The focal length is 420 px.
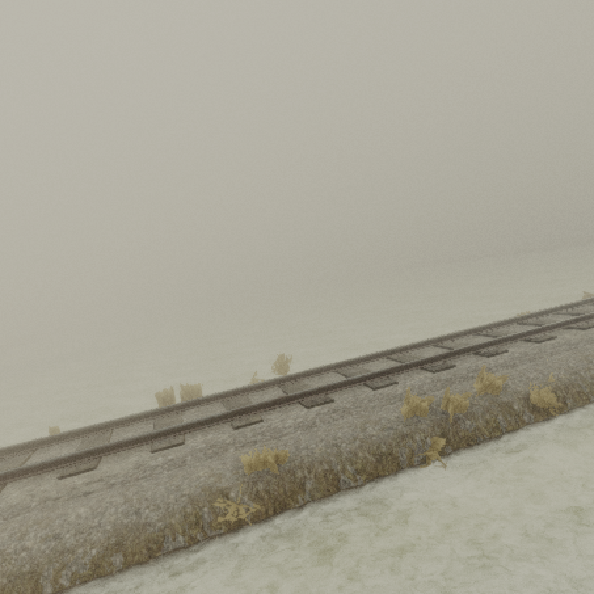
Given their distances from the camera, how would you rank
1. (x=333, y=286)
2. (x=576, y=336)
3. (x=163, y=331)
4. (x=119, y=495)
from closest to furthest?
(x=119, y=495)
(x=576, y=336)
(x=163, y=331)
(x=333, y=286)

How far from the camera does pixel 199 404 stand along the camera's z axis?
924cm

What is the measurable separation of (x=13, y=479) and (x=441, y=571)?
6.67 metres

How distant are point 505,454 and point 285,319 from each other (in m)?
27.3

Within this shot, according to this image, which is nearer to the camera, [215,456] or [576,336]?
[215,456]

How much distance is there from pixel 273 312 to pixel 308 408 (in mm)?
32821

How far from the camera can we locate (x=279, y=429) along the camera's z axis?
7275 millimetres

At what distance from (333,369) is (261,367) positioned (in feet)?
28.9

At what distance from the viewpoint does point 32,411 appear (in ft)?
57.5

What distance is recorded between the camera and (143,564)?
5306 mm

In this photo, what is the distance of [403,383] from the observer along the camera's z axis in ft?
27.3

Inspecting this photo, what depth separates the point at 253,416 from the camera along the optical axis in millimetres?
7836

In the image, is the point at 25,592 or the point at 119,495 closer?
the point at 25,592

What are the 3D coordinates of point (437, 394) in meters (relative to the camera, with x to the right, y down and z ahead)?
(2.66, 1.87, 7.80)

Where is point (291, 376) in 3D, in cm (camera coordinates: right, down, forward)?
(-11, 193, 979)

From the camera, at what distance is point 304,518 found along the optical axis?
5.85 metres

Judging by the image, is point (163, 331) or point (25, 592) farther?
point (163, 331)

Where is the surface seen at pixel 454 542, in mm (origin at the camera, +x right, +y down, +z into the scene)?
(2095, 3279, 5394)

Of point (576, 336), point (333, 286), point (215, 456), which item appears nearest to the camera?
point (215, 456)

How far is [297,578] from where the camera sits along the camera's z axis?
526 cm

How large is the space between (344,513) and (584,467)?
397cm

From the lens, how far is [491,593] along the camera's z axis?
4.49 meters

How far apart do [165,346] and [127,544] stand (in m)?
24.9
